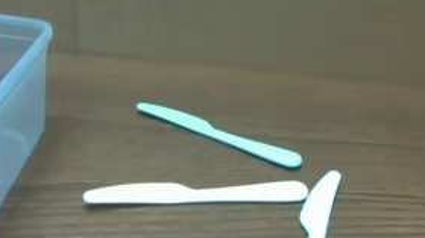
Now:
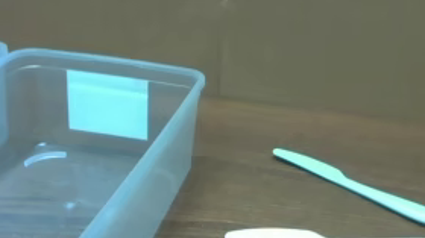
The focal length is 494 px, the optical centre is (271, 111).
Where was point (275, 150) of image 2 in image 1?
[140, 105]
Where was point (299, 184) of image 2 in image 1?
[165, 137]
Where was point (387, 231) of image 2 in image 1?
[254, 177]
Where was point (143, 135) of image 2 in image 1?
out of view
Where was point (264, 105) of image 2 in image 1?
[129, 59]
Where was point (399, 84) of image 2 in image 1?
[267, 33]
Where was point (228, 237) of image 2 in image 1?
[87, 197]
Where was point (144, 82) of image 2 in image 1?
out of view
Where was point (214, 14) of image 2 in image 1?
out of view
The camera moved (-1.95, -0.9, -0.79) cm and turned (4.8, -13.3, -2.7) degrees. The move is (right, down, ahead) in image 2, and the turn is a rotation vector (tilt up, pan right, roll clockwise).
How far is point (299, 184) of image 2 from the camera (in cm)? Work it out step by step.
Same point in image 1: (165, 137)
Lens distortion: small
Without the rotation = (165, 137) rotated by (-4.8, 13.3, 2.7) degrees = (279, 176)
Disparity in x = 279 - 299 = -20 px
Pixels from centre = 279 - 271 = 8 px
Depth = (focal length * move right - pixels from centre * move ahead) / disparity = (494 * (-1.95) - 8 * (-0.79)) / (-20) = (-963.3 - (-6.32)) / (-20) = -956.98 / (-20) = 47.8 cm
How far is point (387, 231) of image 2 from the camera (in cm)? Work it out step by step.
Same point in image 1: (254, 177)
Lens distortion: small
Without the rotation = (254, 177) rotated by (-4.8, 13.3, 2.7) degrees = (366, 223)
Disparity in x = 366 - 387 = -21 px
Pixels from centre = 366 - 271 = 95 px
Depth = (focal length * move right - pixels from centre * move ahead) / disparity = (494 * (-1.95) - 95 * (-0.79)) / (-21) = (-963.3 - (-75.05)) / (-21) = -888.25 / (-21) = 42.3 cm
